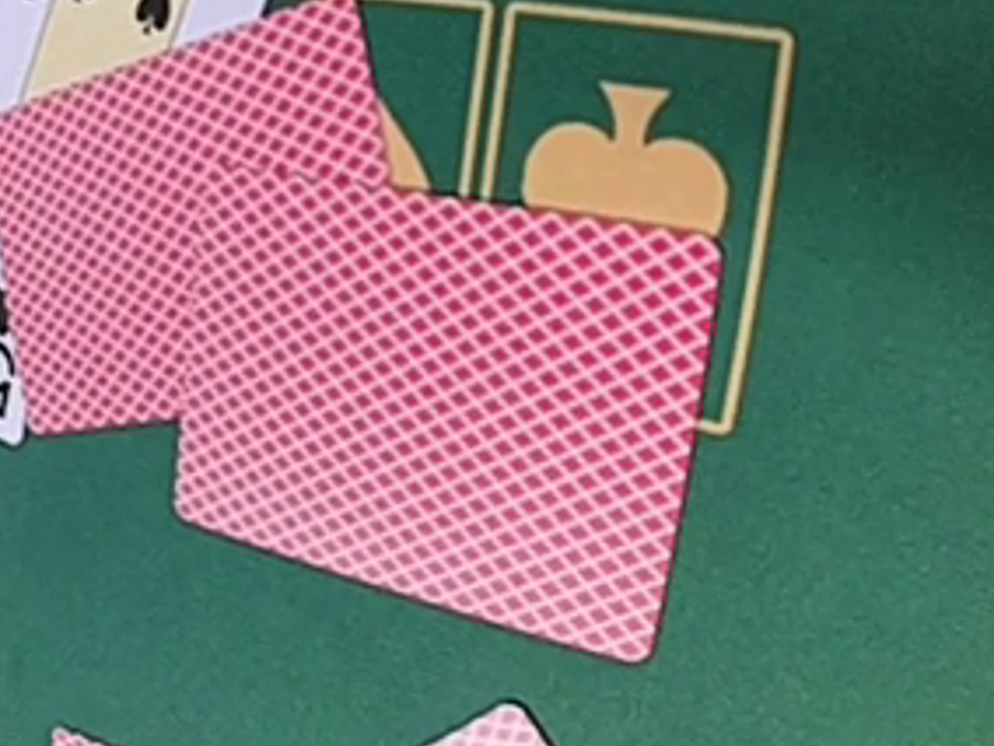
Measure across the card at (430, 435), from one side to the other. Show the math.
Actual span ≈ 6.3 cm
Opposite edges: (406, 594), (467, 203)
Span in pixels = sqrt((467 - 406)^2 + (594 - 203)^2) = 396 px
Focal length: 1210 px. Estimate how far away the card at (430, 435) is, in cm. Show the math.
Depth = focal length * actual span / span in pixels = 1210 * 6.3 / 396 = 19.2 cm
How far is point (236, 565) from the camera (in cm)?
20.5
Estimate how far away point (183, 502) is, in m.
0.21
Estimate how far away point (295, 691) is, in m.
0.20
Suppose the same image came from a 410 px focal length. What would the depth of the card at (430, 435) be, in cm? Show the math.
Depth = focal length * actual span / span in pixels = 410 * 6.3 / 396 = 6.5 cm
